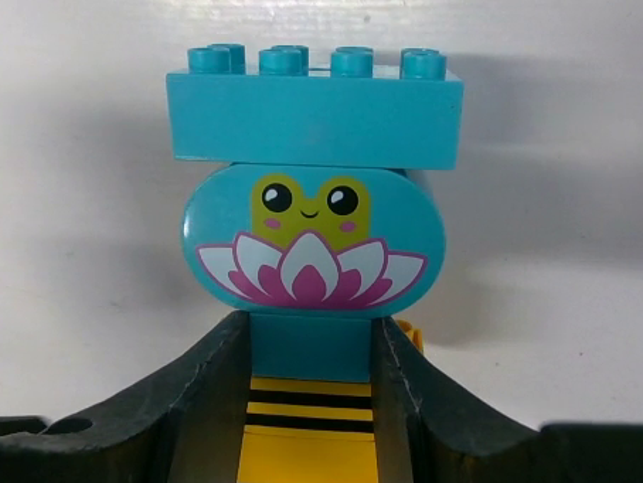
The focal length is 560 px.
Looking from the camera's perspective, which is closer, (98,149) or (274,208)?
(274,208)

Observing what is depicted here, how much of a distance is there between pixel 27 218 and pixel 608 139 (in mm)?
235

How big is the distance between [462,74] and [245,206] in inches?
3.51

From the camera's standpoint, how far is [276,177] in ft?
0.415

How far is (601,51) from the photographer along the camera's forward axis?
0.162 metres

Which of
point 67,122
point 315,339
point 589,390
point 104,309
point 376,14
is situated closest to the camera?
point 315,339

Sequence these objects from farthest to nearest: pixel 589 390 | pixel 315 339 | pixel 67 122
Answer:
1. pixel 67 122
2. pixel 589 390
3. pixel 315 339

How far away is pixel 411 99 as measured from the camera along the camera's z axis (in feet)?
0.388

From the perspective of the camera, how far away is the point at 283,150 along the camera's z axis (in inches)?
4.88

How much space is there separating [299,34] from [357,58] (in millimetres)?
75

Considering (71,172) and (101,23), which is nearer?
(101,23)

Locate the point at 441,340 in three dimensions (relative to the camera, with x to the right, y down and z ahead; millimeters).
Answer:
(46, 38, 211)

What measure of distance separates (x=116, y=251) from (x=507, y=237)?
0.529ft

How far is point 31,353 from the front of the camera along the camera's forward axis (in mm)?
283

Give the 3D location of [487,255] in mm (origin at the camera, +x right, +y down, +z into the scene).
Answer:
(58, 5, 194)

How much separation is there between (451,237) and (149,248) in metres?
0.125

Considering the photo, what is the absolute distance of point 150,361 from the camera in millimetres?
260

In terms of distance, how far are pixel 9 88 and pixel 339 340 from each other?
0.590 ft

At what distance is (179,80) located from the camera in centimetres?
12.1

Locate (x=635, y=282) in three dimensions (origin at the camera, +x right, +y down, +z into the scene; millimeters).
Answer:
(105, 14, 182)

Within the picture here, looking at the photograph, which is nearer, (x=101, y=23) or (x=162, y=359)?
(x=101, y=23)

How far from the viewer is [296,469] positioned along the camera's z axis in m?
0.159

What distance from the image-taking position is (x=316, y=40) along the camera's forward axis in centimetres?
18.5
